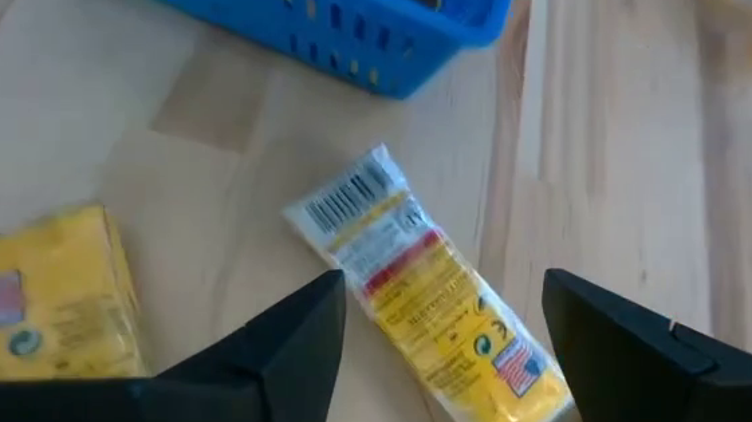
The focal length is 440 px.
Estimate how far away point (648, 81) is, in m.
0.191
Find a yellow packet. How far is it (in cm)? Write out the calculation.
Position in the image: (481, 365)
Endpoints: (390, 338), (475, 270)
Apparent span = sqrt((475 - 390)^2 + (338 - 270)^2) = 109 px
Actual span ≈ 3.2 cm
Depth = focal length * actual span / apparent span = 440 * 3.2 / 109 = 12.9 cm
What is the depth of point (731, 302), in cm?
17.0
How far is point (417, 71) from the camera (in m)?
0.126
